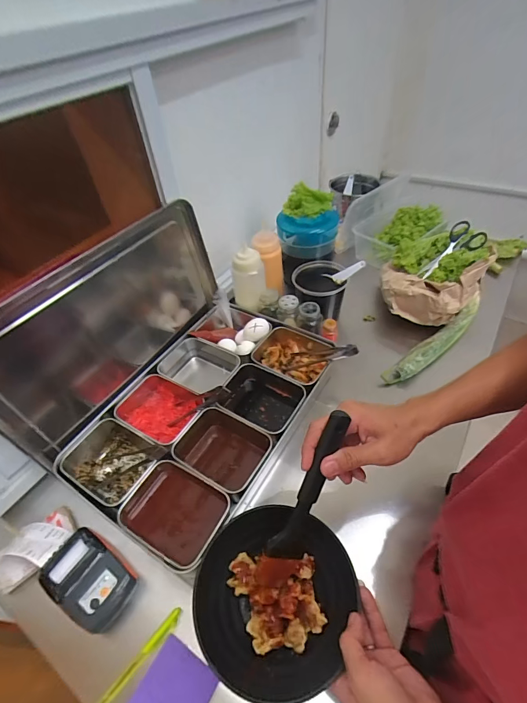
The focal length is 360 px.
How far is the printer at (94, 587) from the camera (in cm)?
47.0
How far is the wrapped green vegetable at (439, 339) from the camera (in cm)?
70.9
